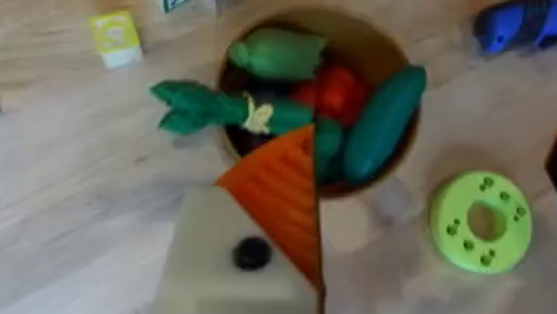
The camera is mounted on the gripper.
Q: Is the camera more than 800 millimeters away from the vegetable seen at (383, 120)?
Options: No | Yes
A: No
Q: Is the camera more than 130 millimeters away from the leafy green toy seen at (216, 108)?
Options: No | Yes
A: Yes
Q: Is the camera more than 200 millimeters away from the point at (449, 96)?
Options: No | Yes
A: Yes
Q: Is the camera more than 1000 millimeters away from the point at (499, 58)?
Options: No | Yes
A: No
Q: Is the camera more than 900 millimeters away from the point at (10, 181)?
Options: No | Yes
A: No
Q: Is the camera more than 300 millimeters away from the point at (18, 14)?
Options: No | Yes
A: Yes
